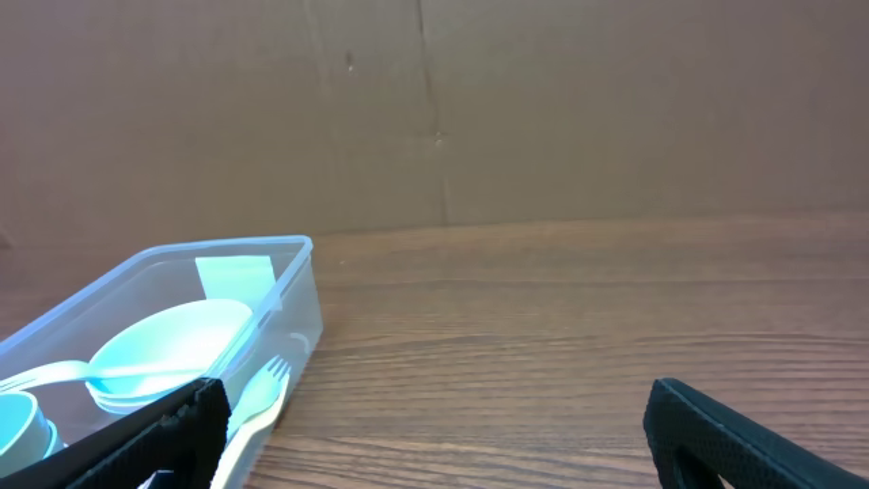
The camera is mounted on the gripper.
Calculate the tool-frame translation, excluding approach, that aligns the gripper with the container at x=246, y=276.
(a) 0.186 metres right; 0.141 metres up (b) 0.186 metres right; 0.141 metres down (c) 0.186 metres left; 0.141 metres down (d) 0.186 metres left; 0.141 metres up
c
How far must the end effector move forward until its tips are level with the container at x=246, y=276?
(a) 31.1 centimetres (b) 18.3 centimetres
a
